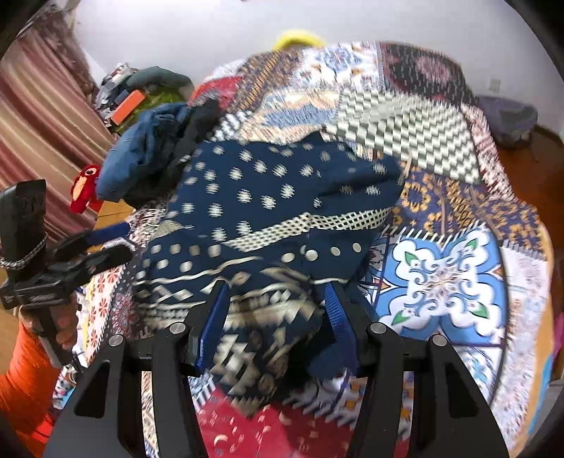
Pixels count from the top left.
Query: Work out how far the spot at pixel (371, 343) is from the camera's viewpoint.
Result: 6.7 cm
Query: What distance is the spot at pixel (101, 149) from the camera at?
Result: 124.2 cm
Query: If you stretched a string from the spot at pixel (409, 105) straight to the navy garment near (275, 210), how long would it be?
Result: 34.5 cm
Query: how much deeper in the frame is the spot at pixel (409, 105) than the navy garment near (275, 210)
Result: 11.9 cm
